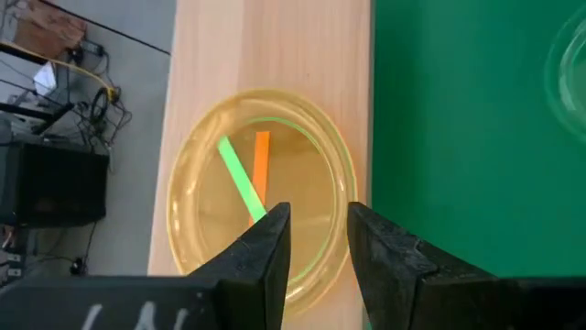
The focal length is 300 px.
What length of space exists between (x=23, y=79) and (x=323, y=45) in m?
3.289

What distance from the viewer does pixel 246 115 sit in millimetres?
211

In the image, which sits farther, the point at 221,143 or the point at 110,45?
the point at 110,45

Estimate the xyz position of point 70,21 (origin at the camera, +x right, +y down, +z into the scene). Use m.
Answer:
(-1.656, -1.078, 2.163)

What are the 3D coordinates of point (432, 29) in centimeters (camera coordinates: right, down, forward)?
(13.8, -13.9, 29.6)

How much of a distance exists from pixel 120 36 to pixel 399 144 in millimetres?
2326

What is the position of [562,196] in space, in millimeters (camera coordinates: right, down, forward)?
(213, 23, 234)

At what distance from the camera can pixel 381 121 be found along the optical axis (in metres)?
0.317

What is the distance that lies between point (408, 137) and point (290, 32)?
0.540 ft

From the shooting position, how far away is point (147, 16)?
181.8cm

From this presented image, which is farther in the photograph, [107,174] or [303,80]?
[107,174]

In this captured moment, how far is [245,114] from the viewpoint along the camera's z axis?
0.694 feet

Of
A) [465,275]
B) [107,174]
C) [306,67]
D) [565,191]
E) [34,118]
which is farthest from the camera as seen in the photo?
[34,118]

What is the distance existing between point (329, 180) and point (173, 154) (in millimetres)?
150

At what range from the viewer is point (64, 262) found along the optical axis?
210.4cm

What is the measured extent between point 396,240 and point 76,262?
2.569 m

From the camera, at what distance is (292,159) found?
19.5 centimetres

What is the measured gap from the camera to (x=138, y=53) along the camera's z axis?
1875 mm

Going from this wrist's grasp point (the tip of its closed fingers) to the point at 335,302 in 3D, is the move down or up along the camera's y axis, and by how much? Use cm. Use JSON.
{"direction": "down", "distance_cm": 5.9}

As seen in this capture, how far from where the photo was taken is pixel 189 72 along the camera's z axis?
0.845ft

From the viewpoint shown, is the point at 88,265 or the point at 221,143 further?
the point at 88,265

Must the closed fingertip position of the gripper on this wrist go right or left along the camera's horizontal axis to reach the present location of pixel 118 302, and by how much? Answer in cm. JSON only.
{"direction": "left", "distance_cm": 3.1}

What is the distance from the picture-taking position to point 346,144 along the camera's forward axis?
0.581 feet

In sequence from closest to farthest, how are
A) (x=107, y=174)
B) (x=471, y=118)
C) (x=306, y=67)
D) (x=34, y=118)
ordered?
(x=306, y=67) < (x=471, y=118) < (x=107, y=174) < (x=34, y=118)

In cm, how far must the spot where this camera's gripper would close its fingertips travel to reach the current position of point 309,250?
7.8

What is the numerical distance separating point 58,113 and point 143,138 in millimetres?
986

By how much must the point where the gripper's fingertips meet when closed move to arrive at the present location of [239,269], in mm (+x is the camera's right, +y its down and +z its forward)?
(-22, 2, -49)
